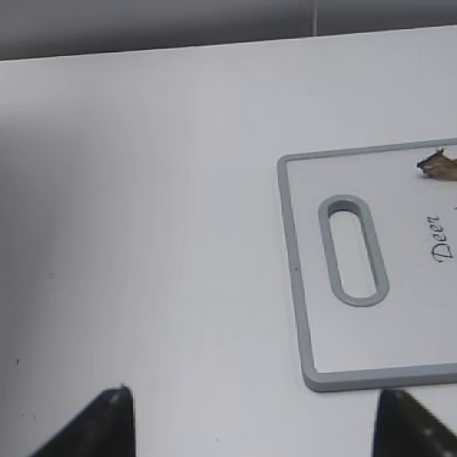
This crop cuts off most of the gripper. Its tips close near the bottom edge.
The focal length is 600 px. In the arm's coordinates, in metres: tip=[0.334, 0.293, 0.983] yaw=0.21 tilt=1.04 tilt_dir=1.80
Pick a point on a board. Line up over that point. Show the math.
Board: at (434, 355)
Going straight down, the gripper lands: below the image
Gap right in the image ≈ 0.114 m
Gap up in the image ≈ 0.150 m
Image right, in the arm's axes = (cos(yaw), sin(yaw)) = (cos(0.21), sin(0.21)) = (0.978, 0.208)
Image up, in the arm's axes = (-sin(yaw), cos(yaw)) = (-0.208, 0.978)
Move = gap right * image right + gap up * image up = 0.114 * (0.978, 0.208) + 0.150 * (-0.208, 0.978) = (0.080, 0.170) m
Target = tip + move = (0.334, 0.293) + (0.080, 0.170) = (0.414, 0.463) m
Distance to move = sqrt(0.080^2 + 0.170^2) = 0.188 m
Lined up already (within 0.02 m)? 0.188 >= 0.02, so no
